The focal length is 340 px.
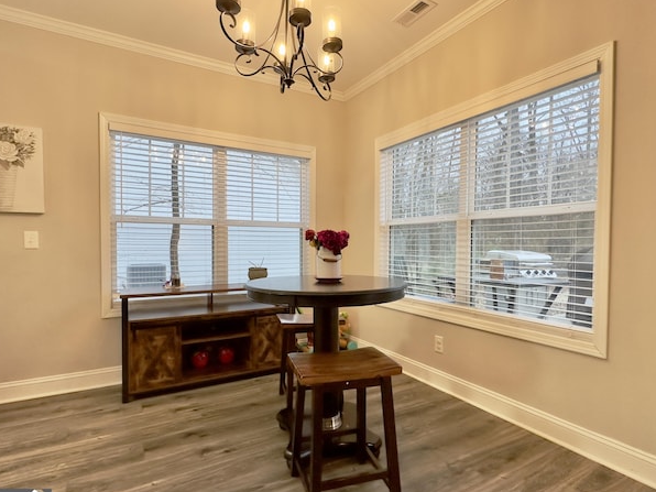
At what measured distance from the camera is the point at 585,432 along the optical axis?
1.84 m

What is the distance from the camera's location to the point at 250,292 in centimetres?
169

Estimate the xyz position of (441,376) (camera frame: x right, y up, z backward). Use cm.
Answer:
(88, -102, -266)

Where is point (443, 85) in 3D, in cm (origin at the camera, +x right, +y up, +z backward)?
(89, 124, -268)

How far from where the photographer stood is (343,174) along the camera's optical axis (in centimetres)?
385

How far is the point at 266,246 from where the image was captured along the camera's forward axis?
3.49 meters

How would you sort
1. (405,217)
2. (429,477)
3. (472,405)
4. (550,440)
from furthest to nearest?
(405,217), (472,405), (550,440), (429,477)

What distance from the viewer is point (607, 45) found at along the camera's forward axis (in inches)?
69.5

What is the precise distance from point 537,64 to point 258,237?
2.59m

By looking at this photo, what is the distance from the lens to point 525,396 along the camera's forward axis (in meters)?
2.11

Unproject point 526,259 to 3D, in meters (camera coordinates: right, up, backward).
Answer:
(1.26, -0.08, -2.18)

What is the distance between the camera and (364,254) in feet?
11.7

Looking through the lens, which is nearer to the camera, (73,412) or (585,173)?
(585,173)

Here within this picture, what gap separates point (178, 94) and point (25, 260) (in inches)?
69.1

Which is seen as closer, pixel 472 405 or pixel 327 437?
pixel 327 437

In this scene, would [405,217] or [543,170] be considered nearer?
[543,170]

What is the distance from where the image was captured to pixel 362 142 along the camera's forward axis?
141 inches

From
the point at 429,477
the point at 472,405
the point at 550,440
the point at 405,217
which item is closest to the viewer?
the point at 429,477

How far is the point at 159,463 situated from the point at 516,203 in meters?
2.55

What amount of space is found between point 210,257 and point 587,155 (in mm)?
2903

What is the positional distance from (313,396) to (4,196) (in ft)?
8.59

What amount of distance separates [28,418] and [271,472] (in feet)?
5.68

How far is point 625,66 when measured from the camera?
5.64 ft
